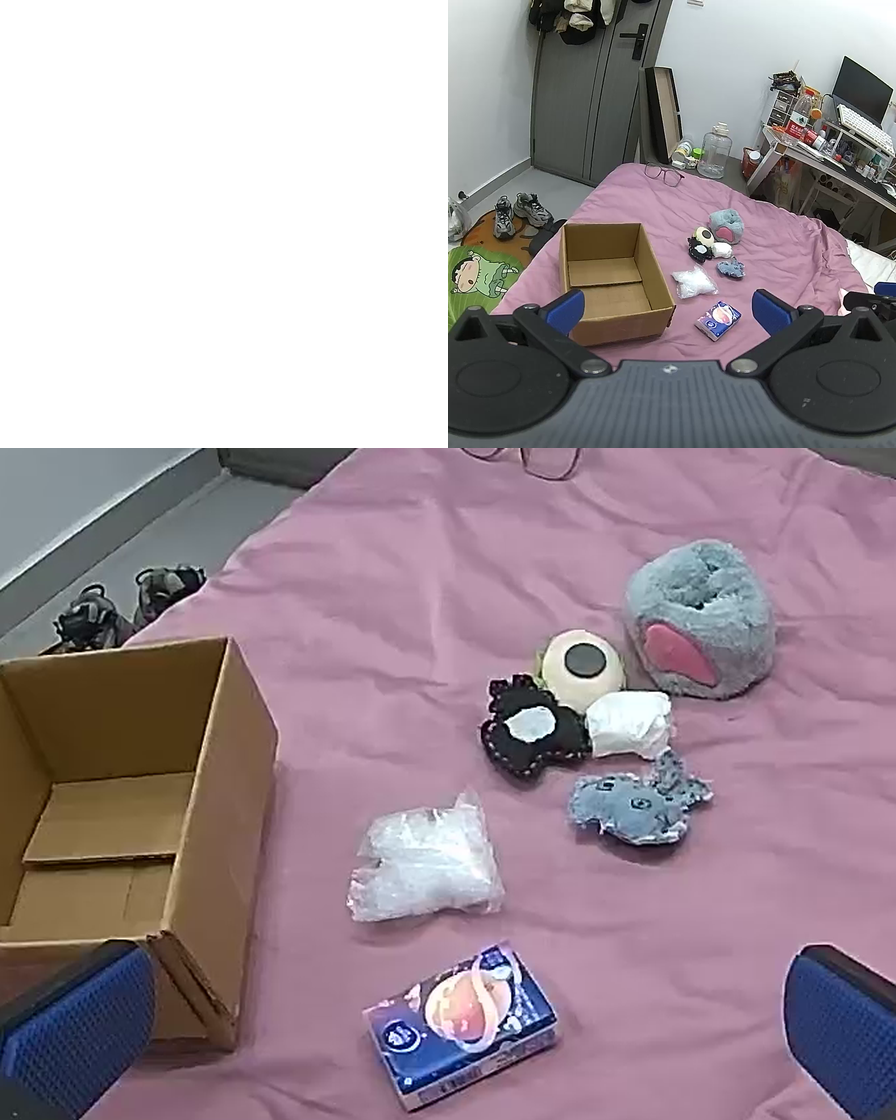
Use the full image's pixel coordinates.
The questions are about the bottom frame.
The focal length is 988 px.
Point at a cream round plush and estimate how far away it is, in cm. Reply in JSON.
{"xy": [580, 664], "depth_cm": 57.2}
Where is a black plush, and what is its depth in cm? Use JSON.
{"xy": [534, 730], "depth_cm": 53.8}
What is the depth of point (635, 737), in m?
0.519
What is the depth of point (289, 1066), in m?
0.421
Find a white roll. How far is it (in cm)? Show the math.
Position in the image: (630, 723)
Edges: (584, 725), (674, 725)
Apparent size = 674 − 584 = 90 px
Actual size ≈ 4.8 cm
Depth = focal length × actual size ÷ apparent size = 988 × 4.8 ÷ 90 = 52.7 cm
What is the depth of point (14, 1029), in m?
0.090
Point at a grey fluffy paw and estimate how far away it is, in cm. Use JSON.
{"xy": [699, 625], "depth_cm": 54.0}
